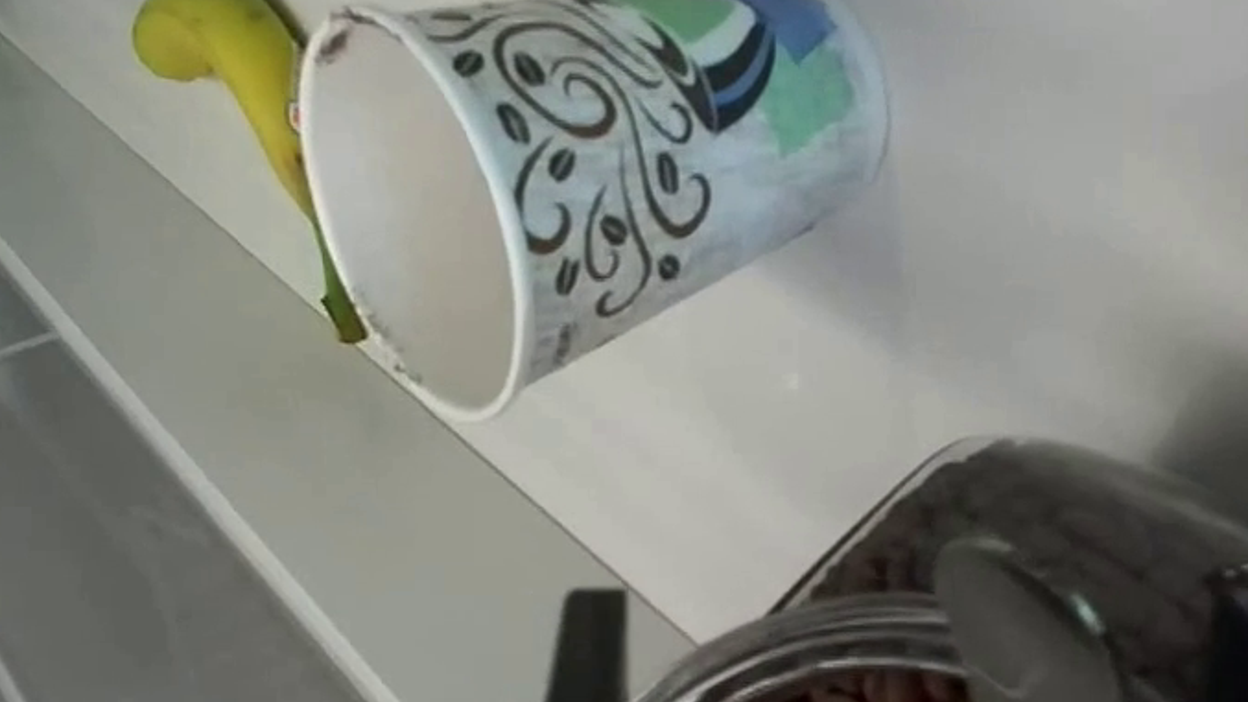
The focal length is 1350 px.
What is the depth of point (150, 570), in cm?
52.2
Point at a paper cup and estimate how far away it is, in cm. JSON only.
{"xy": [572, 146], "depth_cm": 25.6}
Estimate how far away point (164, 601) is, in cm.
51.0
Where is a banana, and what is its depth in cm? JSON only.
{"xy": [212, 30], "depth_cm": 54.7}
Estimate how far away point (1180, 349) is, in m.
0.28
